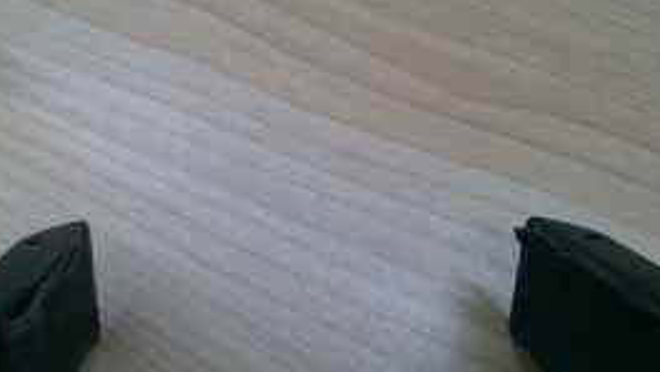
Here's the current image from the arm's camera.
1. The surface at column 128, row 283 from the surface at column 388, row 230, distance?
~2.1 inches
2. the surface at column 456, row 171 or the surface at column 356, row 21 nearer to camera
The surface at column 456, row 171
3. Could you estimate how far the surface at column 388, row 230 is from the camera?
~4.5 inches
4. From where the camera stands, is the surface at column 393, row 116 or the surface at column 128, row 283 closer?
The surface at column 128, row 283
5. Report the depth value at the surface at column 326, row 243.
~4.4 inches
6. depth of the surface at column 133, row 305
~3.9 inches
